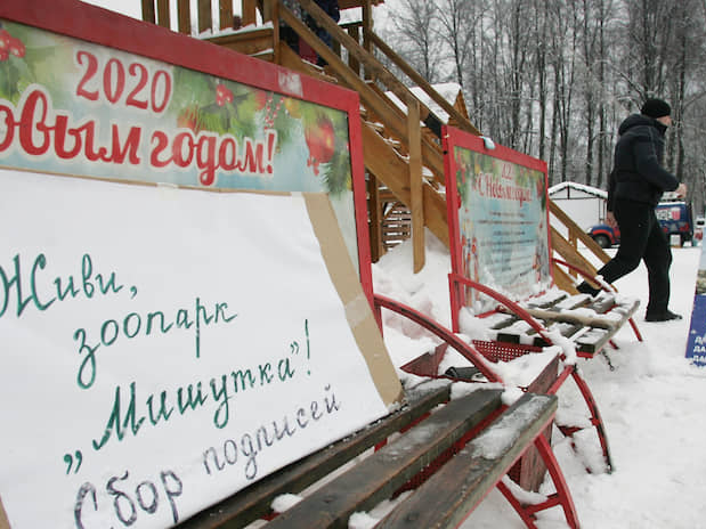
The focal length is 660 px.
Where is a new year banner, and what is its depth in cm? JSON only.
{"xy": [497, 218], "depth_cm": 411.0}
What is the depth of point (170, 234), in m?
1.976
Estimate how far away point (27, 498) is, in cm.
164.0
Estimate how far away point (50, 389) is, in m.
1.708
